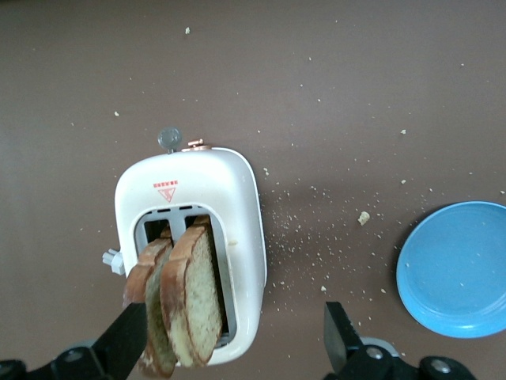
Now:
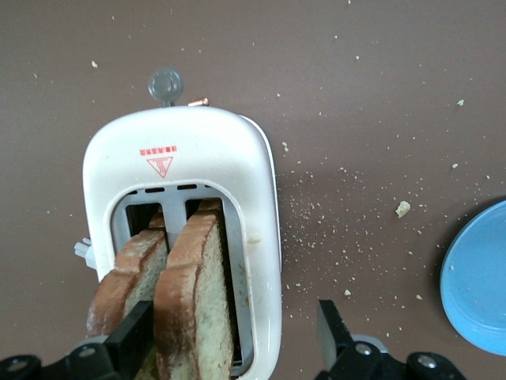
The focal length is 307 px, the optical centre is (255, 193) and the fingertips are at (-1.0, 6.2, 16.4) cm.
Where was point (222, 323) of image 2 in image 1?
[211, 303]
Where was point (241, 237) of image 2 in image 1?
[224, 242]
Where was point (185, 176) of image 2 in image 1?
[184, 200]
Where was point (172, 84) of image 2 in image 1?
[174, 137]
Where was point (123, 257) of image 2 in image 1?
[144, 256]
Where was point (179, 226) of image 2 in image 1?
[180, 235]
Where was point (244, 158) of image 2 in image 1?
[224, 186]
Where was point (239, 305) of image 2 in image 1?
[225, 291]
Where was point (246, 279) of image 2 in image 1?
[228, 271]
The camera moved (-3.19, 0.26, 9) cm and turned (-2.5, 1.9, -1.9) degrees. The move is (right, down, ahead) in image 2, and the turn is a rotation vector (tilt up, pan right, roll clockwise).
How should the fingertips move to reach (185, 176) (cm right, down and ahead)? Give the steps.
In image 1: (184, 200)
Lens distortion: small
Without the rotation = (184, 200) rotated by (2.5, -1.9, 1.9) degrees = (173, 184)
Shift in x = 173 - 185 = -12 px
Pixels from centre = 173 - 255 = -82 px
Depth = (focal length × move right - pixels from centre × move ahead) / shift = (307 × (-3.19) - (-82) × 9) / (-12) = (-979.33 - (-738)) / (-12) = -241.33 / (-12) = 20.1 cm
Right of the camera = (x - centre x) × depth / focal length = (185 - 255) × 20.1 / 307 = -4.6 cm
Down from the camera = (y - centre y) × depth / focal length = (176 - 193) × 20.1 / 307 = -1.1 cm
Offset = (right, down, depth) - fingertips = (-4.6, -1.1, 20.1) - (-1.0, 6.2, 16.4) = (-3.6, -7.3, 3.7) cm
Between the fingers? no
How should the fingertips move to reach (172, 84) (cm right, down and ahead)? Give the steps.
In image 1: (174, 137)
Lens distortion: small
Without the rotation = (174, 137) rotated by (2.5, -1.9, 1.9) degrees = (164, 120)
Shift in y = 120 - 84 = 36 px
Pixels from centre = 120 - 193 = -73 px
Depth = (focal length × move down - pixels from centre × move ahead) / shift = (307 × 0.26 - (-73) × 9) / 36 = (79.82 - (-657)) / 36 = 736.82 / 36 = 20.5 cm
Right of the camera = (x - centre x) × depth / focal length = (172 - 255) × 20.5 / 307 = -5.5 cm
Down from the camera = (y - centre y) × depth / focal length = (84 - 193) × 20.5 / 307 = -7.3 cm
Offset = (right, down, depth) - fingertips = (-5.5, -7.3, 20.5) - (-1.0, 6.2, 16.4) = (-4.5, -13.5, 4.1) cm
Between the fingers? no
